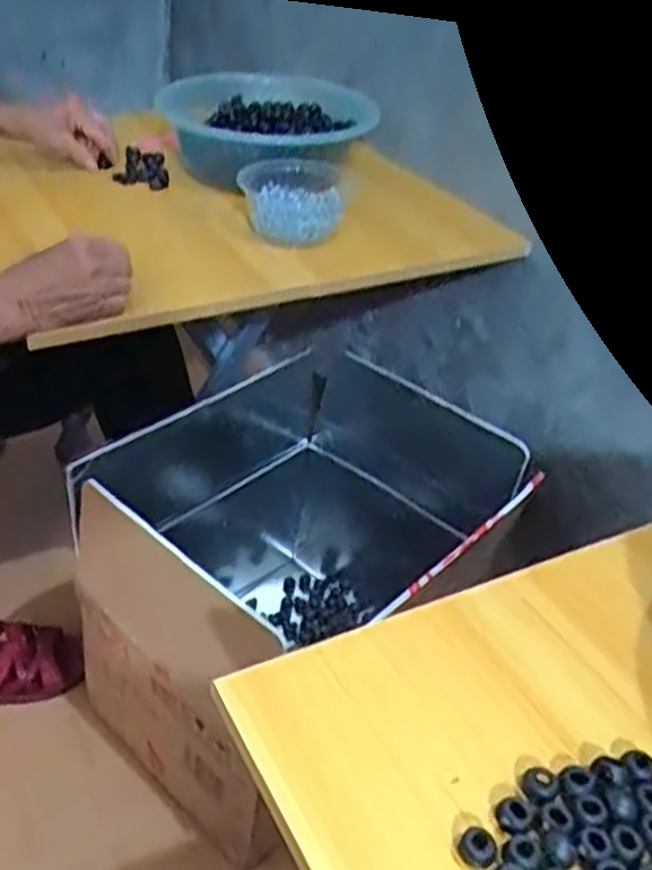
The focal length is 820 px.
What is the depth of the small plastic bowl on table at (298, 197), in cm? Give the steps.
Endpoints: (239, 189), (346, 189)
Physical size ≈ 13.0 cm
Apparent size = 346 - 239 = 107 px
Distance from the camera = focal length × physical size / apparent size = 820 × 13.0 / 107 = 99.6 cm
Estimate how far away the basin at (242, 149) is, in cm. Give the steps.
Endpoints: (180, 157), (377, 106)
Physical size ≈ 29.6 cm
Apparent size = √((377 - 180)² + (157 - 106)²) = 203 px
Distance from the camera = focal length × physical size / apparent size = 820 × 29.6 / 203 = 119.6 cm
